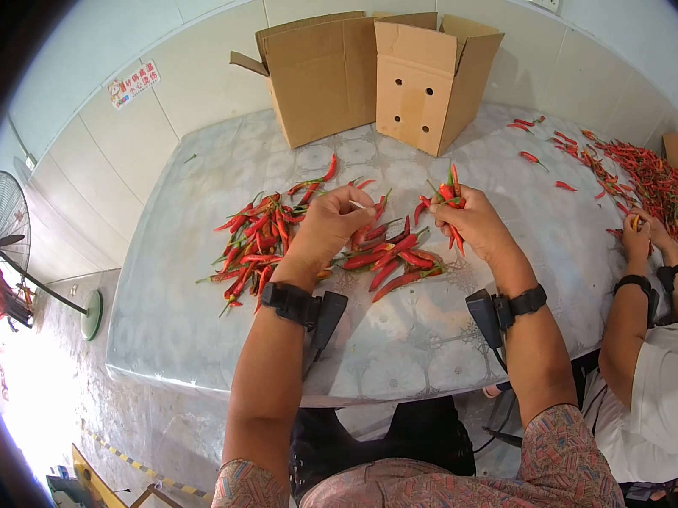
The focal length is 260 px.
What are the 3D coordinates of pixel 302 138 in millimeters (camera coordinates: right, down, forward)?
(-83, -247, 516)

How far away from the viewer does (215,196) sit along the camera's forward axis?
49.6 centimetres

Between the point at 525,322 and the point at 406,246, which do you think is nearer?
the point at 525,322

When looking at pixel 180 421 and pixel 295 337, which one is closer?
pixel 295 337

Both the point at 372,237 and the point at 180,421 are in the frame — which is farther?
the point at 180,421

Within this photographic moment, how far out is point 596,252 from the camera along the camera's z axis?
316mm

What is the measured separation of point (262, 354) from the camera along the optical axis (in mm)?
255

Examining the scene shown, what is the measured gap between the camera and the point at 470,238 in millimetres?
270

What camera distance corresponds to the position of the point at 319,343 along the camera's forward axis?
11.65 inches

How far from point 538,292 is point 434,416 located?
37.1 centimetres

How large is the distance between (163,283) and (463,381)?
0.518 m

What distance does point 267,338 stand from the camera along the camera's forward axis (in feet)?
0.861

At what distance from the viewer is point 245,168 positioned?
52.2cm

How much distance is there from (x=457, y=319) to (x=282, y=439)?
0.267 meters

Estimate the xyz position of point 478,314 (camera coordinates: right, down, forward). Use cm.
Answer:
(15.7, 6.9, 26.0)

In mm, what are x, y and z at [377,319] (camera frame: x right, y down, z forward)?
(49, 85, 329)

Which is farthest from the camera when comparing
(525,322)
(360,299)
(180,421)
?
(180,421)

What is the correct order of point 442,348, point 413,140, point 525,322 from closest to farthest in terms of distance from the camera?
1. point 525,322
2. point 442,348
3. point 413,140

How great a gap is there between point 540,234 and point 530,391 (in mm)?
280

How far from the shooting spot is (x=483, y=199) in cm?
28.1

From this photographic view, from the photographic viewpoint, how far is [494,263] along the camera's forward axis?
27.0 cm

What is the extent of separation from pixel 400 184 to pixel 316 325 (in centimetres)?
28.2

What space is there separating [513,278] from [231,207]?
1.565 feet
